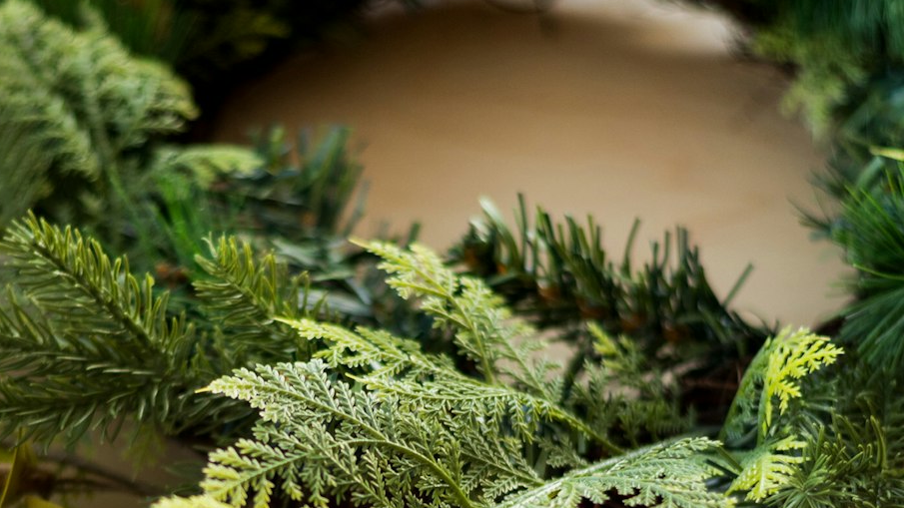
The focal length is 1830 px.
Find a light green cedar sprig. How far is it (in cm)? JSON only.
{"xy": [438, 467], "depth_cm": 44.1}
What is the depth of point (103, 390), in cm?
50.4
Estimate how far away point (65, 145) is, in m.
0.568
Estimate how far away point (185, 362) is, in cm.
50.1
